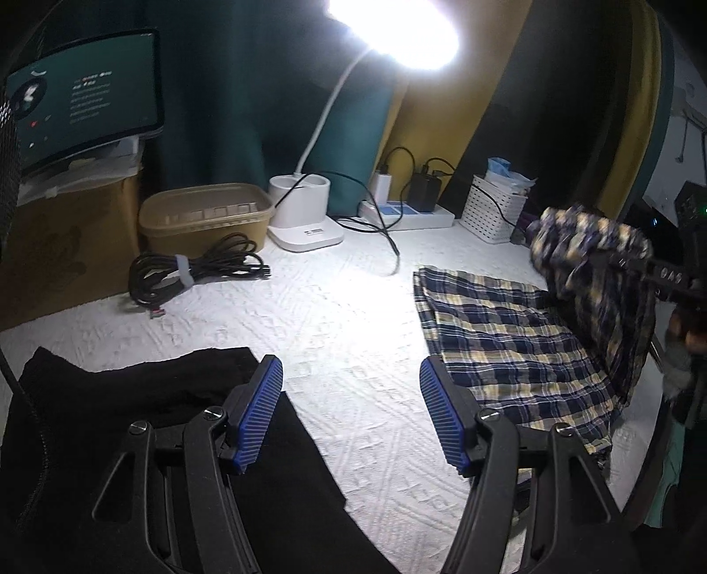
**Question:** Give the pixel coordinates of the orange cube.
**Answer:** I'd need a view that shows the orange cube, and this one doesn't.

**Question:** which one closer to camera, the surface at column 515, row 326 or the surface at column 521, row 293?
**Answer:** Of the surface at column 521, row 293 and the surface at column 515, row 326, the one nearer the lens is the surface at column 515, row 326.

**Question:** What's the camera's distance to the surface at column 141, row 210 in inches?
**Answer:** The surface at column 141, row 210 lies at roughly 9.0 in from the camera.

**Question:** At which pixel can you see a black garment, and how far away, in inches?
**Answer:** column 133, row 398, 5.1 in

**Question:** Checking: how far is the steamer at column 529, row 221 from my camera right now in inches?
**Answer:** I can't find the steamer in this picture.

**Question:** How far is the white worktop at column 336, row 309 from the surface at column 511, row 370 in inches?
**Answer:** The segment joining the white worktop at column 336, row 309 and the surface at column 511, row 370 has a length of 7.3 in.

